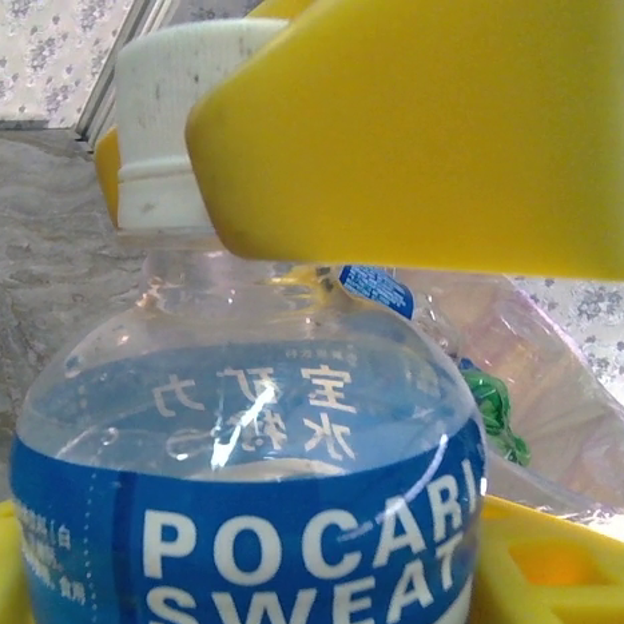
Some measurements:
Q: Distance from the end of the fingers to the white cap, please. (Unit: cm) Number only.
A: 7.3
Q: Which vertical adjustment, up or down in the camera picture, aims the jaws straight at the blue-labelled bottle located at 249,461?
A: up
